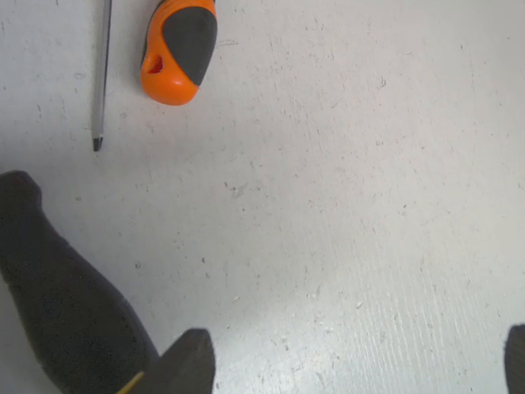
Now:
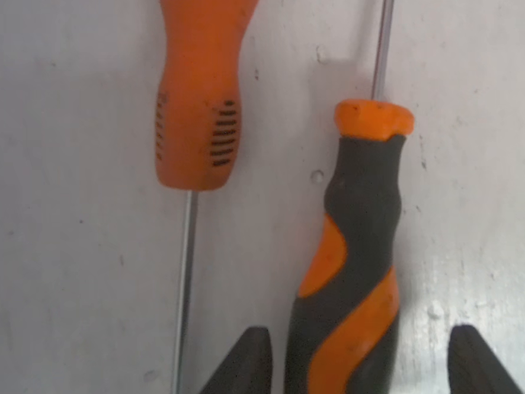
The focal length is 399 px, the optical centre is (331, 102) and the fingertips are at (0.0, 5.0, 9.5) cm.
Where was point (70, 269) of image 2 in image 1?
[19, 4]
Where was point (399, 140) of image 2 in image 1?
out of view
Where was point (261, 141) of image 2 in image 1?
out of view
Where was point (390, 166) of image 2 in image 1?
out of view
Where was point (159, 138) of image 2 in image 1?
out of view
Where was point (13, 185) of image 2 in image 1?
out of view
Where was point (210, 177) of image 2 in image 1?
out of view
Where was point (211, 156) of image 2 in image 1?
out of view
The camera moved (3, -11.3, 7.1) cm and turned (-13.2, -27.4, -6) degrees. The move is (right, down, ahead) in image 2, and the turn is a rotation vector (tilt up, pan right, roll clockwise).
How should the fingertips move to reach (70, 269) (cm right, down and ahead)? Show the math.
Same point in image 1: (19, 4)
Lens distortion: small
With the camera's turn undone = (19, 4) rotated by (13.2, 27.4, 6) degrees = (257, -90)
Shift in y = -90 − 269 = -359 px
Pixels from centre = -90 − 102 = -192 px
Depth = (focal length × move down − pixels from centre × move ahead) ÷ shift = (399 × (-11.3) − (-192) × 7.1) ÷ (-359) = (-4508.7 − (-1363.2)) ÷ (-359) = -3145.5 ÷ (-359) = 8.8 cm
Right of the camera ≈ -5.8 cm
Down from the camera ≈ 3.5 cm
From the fingertips = (right, down, depth) − fingertips = (-5.8, 3.5, 8.8) − (0.0, 5.0, 9.5) = (-5.8, -1.5, -0.7) cm
Is that point where the fingertips would close? no
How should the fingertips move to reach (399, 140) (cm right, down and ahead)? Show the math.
Same point in image 1: out of view, so can't triangulate
Estimated depth ≈ 9.3 cm
Right of the camera = (x − centre x) × depth ÷ focal length = (399 − 331) × 9.3 ÷ 399 = 1.6 cm
Down from the camera = (y − centre y) × depth ÷ focal length = (140 − 102) × 9.3 ÷ 399 = 0.9 cm
From the fingertips = (right, down, depth) − fingertips = (1.6, 0.9, 9.3) − (0.0, 5.0, 9.5) = (1.6, -4.1, -0.2) cm
Is that point where the fingertips would close? no
